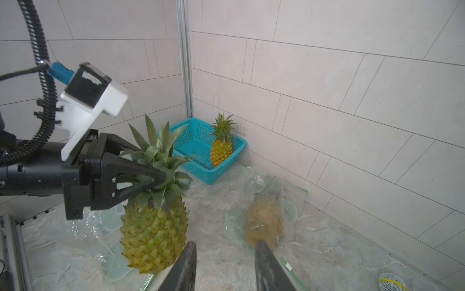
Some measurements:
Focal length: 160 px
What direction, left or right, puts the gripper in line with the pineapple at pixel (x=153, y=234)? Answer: left
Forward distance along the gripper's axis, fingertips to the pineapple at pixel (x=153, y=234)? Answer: about 4.4 inches
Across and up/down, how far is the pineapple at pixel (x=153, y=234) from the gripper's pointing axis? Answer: left: 4.4 inches and down: 5.1 inches
